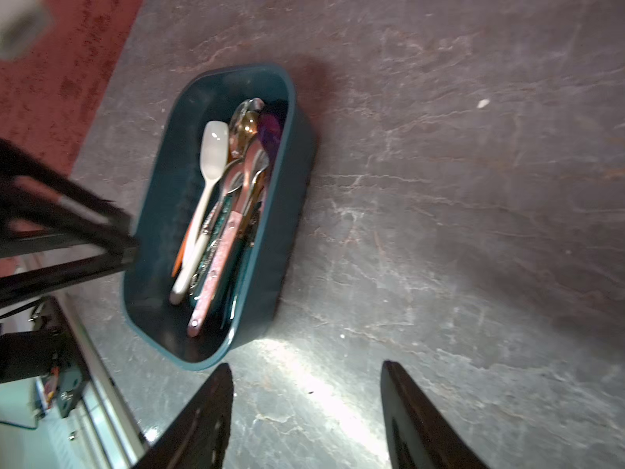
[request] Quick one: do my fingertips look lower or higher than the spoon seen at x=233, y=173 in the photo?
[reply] The fingertips are lower in the photo.
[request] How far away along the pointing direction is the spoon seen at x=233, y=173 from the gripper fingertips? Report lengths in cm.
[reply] About 20 cm along the axis.
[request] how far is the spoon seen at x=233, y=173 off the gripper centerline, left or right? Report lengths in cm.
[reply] About 8 cm left.
